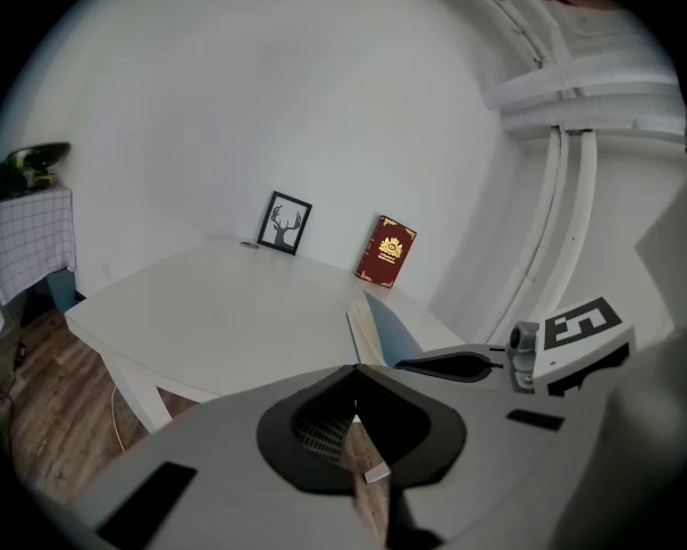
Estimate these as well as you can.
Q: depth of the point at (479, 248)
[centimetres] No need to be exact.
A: 84 centimetres.
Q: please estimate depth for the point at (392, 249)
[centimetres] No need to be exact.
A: 69 centimetres.
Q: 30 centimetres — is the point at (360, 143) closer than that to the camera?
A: No.
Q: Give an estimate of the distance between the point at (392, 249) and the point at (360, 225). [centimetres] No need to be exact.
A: 16 centimetres.
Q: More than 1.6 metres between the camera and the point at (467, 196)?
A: No.
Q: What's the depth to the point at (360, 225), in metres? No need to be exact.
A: 0.68 metres.
